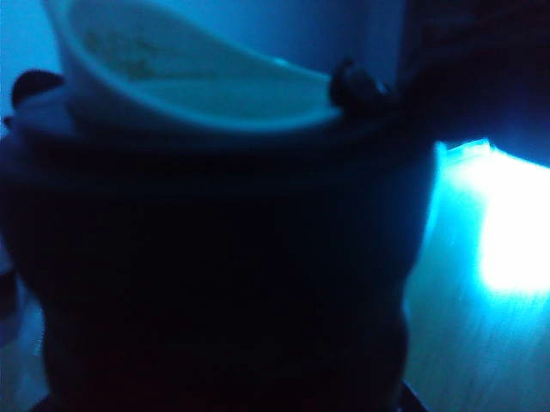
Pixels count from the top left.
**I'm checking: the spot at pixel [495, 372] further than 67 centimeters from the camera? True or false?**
false

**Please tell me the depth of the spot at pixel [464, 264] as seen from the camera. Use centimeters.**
67.4 centimeters or so.

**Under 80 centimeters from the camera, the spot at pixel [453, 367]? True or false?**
true

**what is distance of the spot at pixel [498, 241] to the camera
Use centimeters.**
I'd say 75.0 centimeters.

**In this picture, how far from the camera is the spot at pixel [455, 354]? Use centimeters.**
It's roughly 48.1 centimeters from the lens.

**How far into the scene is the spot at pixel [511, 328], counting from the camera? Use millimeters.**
It's 523 millimeters away.

